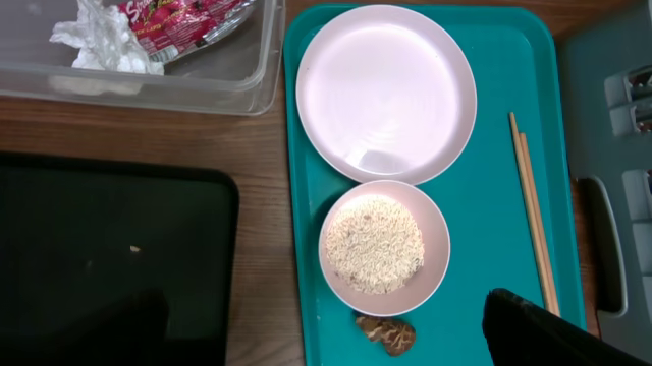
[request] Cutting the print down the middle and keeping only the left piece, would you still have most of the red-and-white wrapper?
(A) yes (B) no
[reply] A
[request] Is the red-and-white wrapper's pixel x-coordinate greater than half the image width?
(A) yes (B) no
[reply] B
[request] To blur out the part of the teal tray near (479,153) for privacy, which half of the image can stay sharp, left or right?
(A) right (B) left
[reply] B
